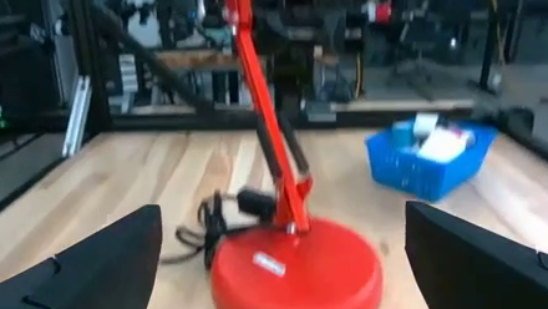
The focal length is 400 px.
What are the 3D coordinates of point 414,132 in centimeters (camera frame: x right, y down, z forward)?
(18.2, -2.8, 53.9)

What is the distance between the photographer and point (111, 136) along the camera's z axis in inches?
29.05

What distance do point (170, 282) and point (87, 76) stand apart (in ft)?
1.63

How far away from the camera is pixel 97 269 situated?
6.9 cm

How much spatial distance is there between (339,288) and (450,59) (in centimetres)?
461.0

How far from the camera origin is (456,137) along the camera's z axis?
495 mm

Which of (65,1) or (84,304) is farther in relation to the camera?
(65,1)

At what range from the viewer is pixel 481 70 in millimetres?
4370

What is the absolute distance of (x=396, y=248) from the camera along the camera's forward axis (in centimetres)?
41.1

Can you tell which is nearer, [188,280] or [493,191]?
[188,280]

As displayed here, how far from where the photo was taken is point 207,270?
14.87 inches

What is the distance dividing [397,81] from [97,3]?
4.06m

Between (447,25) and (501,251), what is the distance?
15.624 feet

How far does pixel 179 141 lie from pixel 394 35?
4042 millimetres

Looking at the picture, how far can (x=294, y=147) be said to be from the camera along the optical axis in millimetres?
354

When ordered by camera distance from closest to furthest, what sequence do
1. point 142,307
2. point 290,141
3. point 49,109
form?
point 142,307 → point 290,141 → point 49,109

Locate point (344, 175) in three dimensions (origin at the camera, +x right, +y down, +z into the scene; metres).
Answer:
(0.097, 0.029, 0.572)

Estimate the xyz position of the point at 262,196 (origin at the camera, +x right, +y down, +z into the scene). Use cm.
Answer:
(-1.2, 4.1, 40.3)

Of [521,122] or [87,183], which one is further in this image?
[521,122]

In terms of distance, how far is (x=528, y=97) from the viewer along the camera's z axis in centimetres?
394.7

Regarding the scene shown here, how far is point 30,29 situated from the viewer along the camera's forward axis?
3.007 ft

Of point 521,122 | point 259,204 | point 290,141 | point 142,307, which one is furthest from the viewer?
point 521,122

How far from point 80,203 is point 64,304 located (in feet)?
1.59
